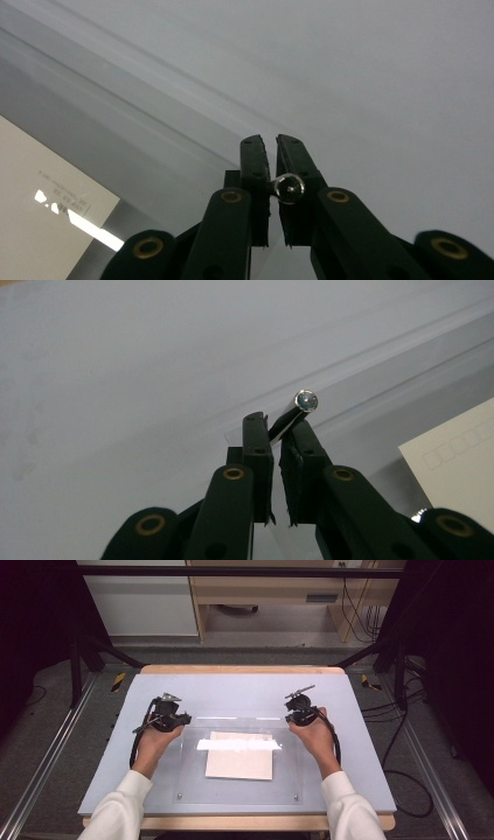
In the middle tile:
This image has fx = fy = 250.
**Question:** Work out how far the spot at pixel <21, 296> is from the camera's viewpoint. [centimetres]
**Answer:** 22.0 centimetres

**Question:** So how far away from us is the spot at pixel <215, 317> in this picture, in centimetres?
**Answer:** 22.1 centimetres

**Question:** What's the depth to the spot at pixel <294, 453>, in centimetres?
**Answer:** 8.4 centimetres

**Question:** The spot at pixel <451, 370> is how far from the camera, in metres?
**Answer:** 0.208 metres

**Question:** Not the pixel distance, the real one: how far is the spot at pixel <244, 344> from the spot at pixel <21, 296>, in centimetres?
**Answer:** 20.0 centimetres

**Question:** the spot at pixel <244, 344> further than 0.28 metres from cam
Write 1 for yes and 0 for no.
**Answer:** 0

